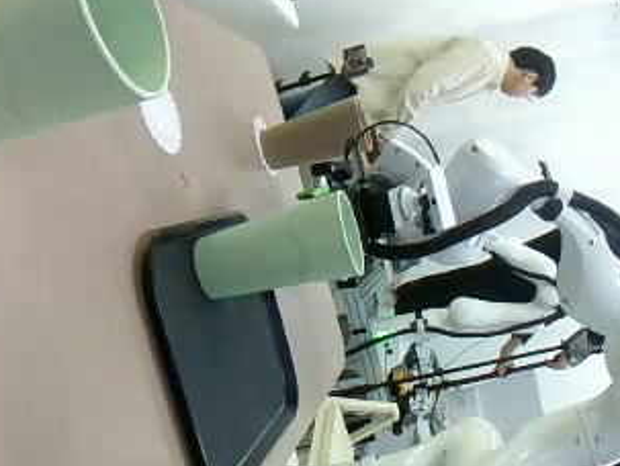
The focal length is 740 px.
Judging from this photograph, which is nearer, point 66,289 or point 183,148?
point 66,289

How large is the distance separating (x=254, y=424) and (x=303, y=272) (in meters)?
0.24

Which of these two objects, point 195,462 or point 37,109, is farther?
point 195,462

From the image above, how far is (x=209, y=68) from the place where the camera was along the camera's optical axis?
108.0 cm

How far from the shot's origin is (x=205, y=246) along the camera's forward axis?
0.73 meters

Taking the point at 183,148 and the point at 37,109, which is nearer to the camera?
the point at 37,109

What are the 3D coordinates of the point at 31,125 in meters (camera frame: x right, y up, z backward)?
(-0.125, 0.052, -0.321)

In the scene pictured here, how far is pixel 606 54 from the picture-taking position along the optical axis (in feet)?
13.46

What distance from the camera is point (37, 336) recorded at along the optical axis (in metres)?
0.46

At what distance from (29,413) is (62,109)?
0.688 ft

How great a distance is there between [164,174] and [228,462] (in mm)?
311

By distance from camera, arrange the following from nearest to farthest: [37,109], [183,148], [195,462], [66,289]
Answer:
[37,109] < [66,289] < [195,462] < [183,148]

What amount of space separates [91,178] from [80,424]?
22.2 cm

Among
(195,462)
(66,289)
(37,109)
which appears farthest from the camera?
(195,462)

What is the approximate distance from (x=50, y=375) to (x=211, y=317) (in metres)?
0.34

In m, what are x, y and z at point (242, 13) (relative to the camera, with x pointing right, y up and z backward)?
(-0.148, 0.512, -1.669)

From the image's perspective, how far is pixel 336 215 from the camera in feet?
2.23

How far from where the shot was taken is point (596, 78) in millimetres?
4076

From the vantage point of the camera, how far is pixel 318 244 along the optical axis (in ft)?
2.21

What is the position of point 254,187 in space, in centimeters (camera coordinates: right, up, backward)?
(-8.3, 7.1, -112.9)

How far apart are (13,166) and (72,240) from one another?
81 millimetres

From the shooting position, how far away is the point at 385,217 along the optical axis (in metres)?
0.91

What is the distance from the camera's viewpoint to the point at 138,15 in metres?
0.35
